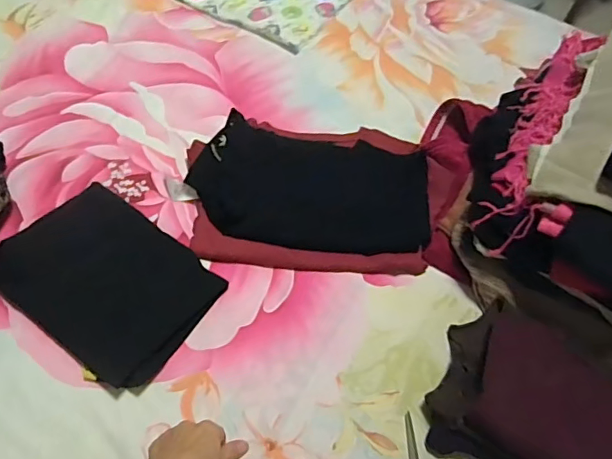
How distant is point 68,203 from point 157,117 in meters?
0.203

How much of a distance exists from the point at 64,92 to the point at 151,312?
43.6 cm

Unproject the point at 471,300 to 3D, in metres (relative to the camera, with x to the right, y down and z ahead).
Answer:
(0.216, 0.097, 0.678)

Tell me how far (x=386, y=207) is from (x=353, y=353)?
21.8 cm

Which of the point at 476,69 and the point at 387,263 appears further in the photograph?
the point at 476,69

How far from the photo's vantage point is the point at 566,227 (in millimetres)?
589

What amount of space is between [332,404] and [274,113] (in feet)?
1.546

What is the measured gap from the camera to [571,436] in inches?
22.30

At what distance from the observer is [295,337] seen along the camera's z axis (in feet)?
2.015

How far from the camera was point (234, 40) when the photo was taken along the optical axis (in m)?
0.911

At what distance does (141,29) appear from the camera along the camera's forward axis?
908mm

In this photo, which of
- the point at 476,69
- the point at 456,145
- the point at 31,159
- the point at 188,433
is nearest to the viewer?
the point at 188,433

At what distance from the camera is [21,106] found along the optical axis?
773 millimetres

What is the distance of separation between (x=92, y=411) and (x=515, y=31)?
1.004 metres

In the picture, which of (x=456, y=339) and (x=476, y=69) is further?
(x=476, y=69)

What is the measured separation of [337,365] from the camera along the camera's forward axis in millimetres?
602

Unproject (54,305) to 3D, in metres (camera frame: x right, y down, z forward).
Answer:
(-0.323, 0.096, 0.592)

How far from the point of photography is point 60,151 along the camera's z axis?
72.2cm

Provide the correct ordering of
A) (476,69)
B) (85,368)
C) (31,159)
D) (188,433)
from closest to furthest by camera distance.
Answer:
(188,433) → (85,368) → (31,159) → (476,69)

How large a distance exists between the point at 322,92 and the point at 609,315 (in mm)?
532

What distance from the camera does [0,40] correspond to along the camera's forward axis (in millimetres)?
854

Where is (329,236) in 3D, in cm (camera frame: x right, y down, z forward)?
(3.0, 1.2, 69.7)
